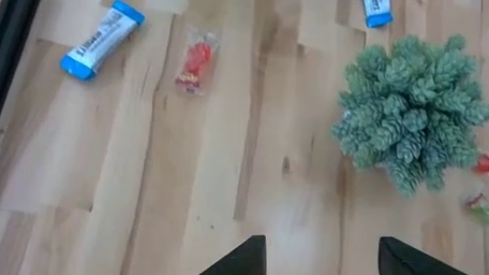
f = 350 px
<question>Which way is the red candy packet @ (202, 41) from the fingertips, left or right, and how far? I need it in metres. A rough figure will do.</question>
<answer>left 0.11</answer>
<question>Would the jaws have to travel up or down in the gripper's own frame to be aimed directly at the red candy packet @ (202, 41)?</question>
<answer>up</answer>
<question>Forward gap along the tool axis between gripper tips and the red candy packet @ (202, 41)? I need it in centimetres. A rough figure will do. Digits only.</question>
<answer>32</answer>
